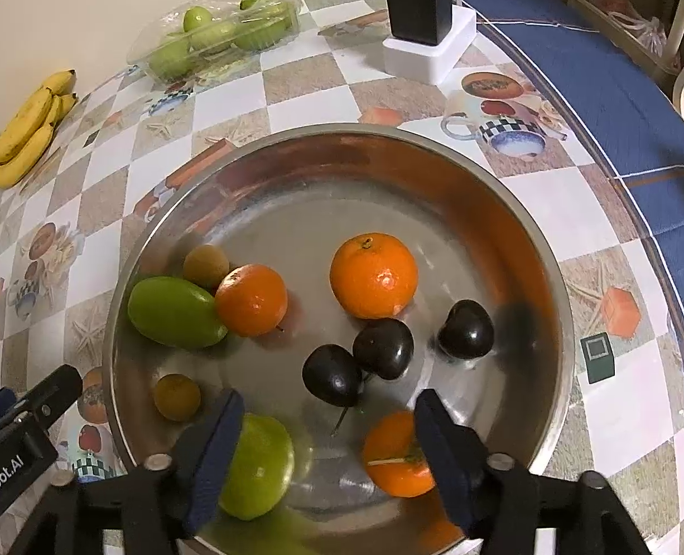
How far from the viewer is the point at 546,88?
0.22 metres

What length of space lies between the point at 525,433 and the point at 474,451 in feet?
0.22

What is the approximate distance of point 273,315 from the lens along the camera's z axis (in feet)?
0.52

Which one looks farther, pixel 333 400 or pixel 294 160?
pixel 294 160

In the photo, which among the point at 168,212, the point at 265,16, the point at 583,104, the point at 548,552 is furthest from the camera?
the point at 265,16

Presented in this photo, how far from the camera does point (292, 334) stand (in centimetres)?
17.5

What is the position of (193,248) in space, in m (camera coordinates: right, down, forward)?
(-0.090, -0.019, 0.195)

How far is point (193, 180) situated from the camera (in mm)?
186

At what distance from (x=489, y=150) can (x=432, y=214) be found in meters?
0.07

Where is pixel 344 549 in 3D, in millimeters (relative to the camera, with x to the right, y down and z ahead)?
(3, 122, 118)

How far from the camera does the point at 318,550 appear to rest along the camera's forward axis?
119 mm

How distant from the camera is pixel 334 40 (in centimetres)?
27.7

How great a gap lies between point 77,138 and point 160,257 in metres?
0.31

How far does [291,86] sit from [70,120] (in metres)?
0.38

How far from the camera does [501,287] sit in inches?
6.29

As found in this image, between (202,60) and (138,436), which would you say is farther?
(202,60)

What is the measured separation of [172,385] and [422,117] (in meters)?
0.23

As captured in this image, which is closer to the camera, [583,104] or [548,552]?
[548,552]

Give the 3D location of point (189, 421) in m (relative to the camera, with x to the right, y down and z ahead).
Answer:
(-0.083, 0.078, 0.161)

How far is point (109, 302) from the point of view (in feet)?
0.68

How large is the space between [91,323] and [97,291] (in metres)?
0.03

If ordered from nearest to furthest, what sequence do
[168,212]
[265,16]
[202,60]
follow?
[168,212] < [265,16] < [202,60]

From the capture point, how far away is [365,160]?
0.19 meters
